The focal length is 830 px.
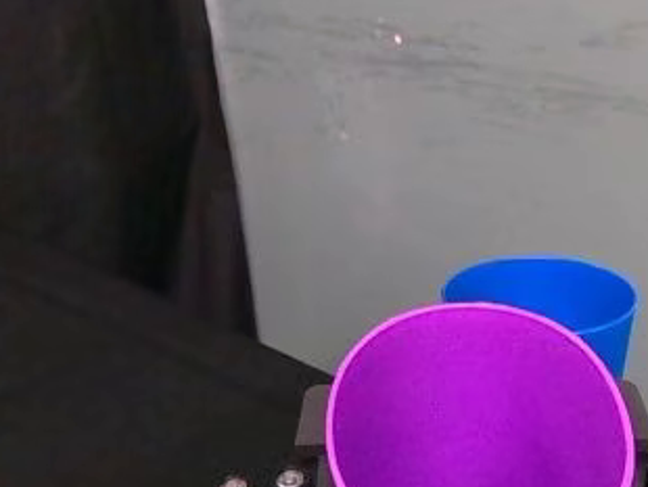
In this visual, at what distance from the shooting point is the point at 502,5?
2.302ft

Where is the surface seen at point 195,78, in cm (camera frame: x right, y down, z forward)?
(-15.7, -20.6, 102.4)

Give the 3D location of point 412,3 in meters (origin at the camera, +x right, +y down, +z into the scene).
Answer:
(0.086, -0.234, 0.779)

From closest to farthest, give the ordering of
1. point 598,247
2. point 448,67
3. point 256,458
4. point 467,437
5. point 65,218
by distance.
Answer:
point 467,437 → point 256,458 → point 598,247 → point 448,67 → point 65,218

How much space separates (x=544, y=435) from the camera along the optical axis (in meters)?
0.166

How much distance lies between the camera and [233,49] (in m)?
1.020

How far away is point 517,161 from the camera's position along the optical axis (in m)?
0.744

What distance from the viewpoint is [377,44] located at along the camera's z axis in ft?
2.732

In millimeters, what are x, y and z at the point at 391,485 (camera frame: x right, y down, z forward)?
(15, 50, 176)

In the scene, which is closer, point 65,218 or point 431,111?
point 431,111

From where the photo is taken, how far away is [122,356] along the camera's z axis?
629 millimetres

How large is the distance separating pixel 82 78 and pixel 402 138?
361mm

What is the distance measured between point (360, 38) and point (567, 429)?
0.733m

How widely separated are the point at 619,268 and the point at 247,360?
329mm

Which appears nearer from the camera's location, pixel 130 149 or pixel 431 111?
pixel 431 111

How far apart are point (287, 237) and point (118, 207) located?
8.12 inches

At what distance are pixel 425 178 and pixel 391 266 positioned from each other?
12.7 cm

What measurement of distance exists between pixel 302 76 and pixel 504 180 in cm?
29.2

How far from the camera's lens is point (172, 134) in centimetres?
102.0

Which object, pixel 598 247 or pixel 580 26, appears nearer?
pixel 580 26

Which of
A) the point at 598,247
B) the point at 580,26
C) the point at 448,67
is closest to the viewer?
the point at 580,26

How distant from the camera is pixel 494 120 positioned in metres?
0.750

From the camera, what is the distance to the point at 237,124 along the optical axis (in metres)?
1.059
